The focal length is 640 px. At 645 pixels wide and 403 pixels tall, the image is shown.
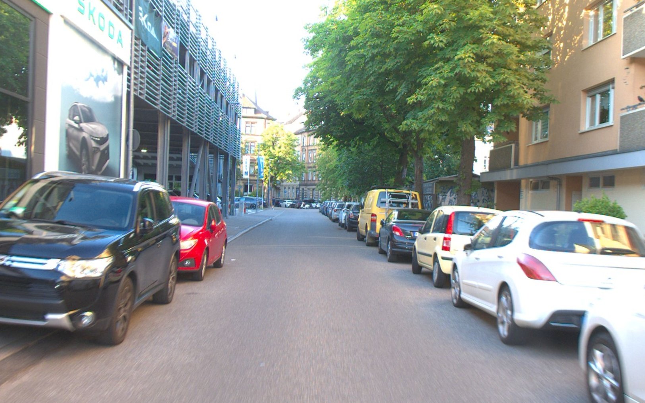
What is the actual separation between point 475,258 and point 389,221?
9943 mm

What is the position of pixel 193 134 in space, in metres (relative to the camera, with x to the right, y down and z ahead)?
(-7.21, -3.56, 36.21)

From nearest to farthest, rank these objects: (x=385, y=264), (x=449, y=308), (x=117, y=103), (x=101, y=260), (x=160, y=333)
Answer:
1. (x=101, y=260)
2. (x=160, y=333)
3. (x=449, y=308)
4. (x=385, y=264)
5. (x=117, y=103)

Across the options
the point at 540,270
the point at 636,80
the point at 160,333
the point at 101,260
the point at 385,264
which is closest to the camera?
the point at 101,260

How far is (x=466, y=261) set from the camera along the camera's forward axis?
9437 mm

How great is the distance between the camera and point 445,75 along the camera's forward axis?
17.1m

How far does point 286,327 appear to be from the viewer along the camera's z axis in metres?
7.59

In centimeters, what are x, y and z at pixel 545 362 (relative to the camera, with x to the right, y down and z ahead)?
(224, 154, 642)

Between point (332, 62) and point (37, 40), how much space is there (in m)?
14.8

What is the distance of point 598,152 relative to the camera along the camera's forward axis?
2117 centimetres

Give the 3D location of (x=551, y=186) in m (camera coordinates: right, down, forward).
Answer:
(9.04, -0.57, 25.34)

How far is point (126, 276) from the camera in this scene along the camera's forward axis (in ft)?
20.8

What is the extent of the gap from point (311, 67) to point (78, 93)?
23.9m

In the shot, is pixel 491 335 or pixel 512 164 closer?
pixel 491 335

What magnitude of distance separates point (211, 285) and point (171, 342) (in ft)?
14.7

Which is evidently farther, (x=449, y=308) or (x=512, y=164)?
(x=512, y=164)

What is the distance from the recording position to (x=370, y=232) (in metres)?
22.2

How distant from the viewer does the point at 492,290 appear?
7.96 metres

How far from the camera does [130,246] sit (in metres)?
6.73

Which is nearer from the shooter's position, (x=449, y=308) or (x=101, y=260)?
(x=101, y=260)

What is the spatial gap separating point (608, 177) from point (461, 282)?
519 inches

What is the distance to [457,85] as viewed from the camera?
17.5 meters

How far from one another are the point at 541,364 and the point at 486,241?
271 cm
